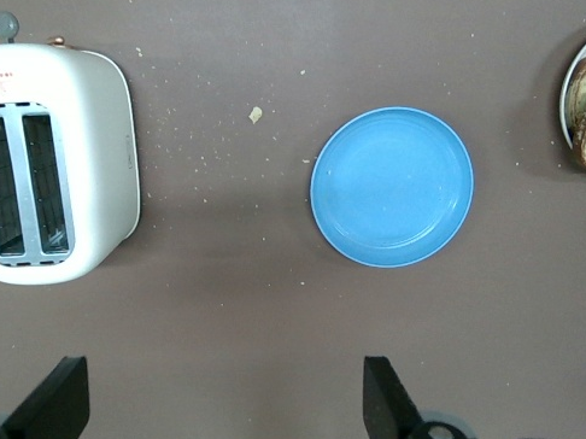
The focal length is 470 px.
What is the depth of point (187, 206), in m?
0.589
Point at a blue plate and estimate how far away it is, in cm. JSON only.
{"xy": [391, 191], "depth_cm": 58.3}
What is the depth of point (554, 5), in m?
0.545
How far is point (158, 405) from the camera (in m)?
0.648
